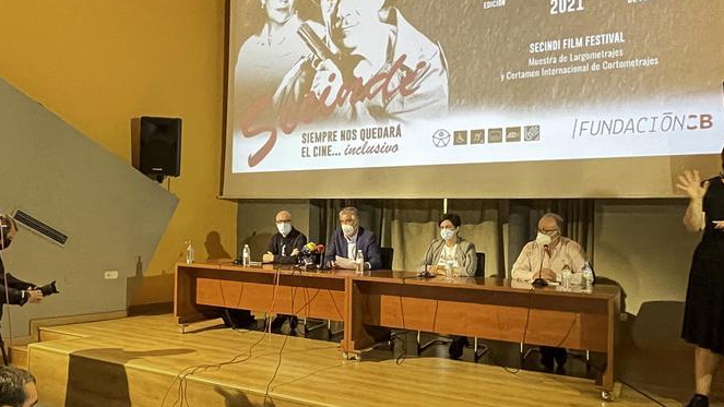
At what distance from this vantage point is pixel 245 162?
6.70m

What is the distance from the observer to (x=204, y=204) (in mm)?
7200

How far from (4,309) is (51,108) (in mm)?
1897

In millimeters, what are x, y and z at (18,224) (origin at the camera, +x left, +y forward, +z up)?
(2842, 5011, -171)

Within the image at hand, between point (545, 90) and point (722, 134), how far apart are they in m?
1.23

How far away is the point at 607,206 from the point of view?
535 cm

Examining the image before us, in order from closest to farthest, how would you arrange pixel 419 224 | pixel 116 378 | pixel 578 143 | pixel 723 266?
pixel 723 266 → pixel 116 378 → pixel 578 143 → pixel 419 224

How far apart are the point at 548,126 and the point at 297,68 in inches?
99.2

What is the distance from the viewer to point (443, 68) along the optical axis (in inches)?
217

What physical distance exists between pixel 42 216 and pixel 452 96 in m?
3.63

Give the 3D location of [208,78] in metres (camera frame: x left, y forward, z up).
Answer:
(1.82, 7.37, 1.47)

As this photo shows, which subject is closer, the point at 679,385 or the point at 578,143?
the point at 679,385

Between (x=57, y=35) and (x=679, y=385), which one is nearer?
(x=679, y=385)

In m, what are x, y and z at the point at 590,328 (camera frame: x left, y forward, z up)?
(-1.29, 3.73, -0.72)

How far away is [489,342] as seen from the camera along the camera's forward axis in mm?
5455

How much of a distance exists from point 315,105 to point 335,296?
2236 mm

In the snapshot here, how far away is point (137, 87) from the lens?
6.48 meters

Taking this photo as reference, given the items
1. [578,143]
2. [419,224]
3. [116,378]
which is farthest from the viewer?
[419,224]

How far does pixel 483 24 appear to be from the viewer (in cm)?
535

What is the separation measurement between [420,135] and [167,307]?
322cm

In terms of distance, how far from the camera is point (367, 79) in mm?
5863

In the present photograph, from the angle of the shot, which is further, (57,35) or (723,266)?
(57,35)

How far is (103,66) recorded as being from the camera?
6134 mm
